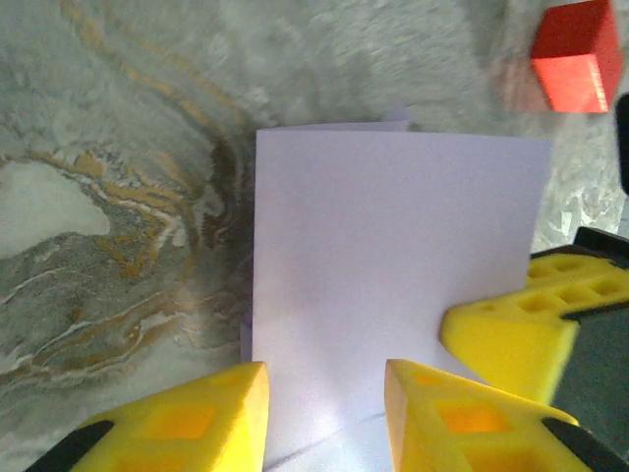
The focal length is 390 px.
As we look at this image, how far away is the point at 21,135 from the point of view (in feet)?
0.235

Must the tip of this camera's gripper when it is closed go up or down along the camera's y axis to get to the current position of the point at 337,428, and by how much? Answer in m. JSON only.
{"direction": "down", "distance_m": 0.029}

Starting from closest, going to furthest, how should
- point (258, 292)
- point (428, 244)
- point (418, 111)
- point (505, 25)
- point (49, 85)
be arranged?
1. point (49, 85)
2. point (258, 292)
3. point (428, 244)
4. point (418, 111)
5. point (505, 25)

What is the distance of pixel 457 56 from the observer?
0.529ft

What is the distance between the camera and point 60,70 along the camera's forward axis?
2.89 inches

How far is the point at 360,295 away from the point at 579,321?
0.209 feet

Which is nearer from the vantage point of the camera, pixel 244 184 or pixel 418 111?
pixel 244 184

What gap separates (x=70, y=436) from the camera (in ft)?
0.196

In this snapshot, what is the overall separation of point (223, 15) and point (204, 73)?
1.5 centimetres

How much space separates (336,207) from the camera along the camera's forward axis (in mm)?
101

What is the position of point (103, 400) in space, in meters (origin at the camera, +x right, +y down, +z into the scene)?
(-0.053, 0.040, 0.094)

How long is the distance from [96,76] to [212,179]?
3.4cm

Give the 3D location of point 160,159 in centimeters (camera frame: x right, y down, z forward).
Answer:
(-3.7, -1.8, 9.0)

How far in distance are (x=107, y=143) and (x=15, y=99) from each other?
0.017m

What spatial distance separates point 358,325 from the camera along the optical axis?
11.8cm

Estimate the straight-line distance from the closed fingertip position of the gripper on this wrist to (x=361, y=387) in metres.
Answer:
0.039

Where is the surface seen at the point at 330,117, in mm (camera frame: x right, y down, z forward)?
(4, -38, 122)

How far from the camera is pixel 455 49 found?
0.159 meters

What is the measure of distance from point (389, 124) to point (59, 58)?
0.102 metres

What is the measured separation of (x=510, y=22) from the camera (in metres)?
0.184

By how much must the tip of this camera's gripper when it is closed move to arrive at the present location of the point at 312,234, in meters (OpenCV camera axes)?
(-0.003, -0.036, 0.007)

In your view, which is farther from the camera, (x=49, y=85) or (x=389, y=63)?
(x=389, y=63)

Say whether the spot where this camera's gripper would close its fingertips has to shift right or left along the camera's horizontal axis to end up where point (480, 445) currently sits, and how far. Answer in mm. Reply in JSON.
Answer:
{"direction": "right", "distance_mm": 23}

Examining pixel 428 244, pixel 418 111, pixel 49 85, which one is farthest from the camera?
pixel 418 111

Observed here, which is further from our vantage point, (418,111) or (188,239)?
(418,111)

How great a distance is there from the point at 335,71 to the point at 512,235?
0.080 metres

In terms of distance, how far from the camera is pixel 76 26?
73 millimetres
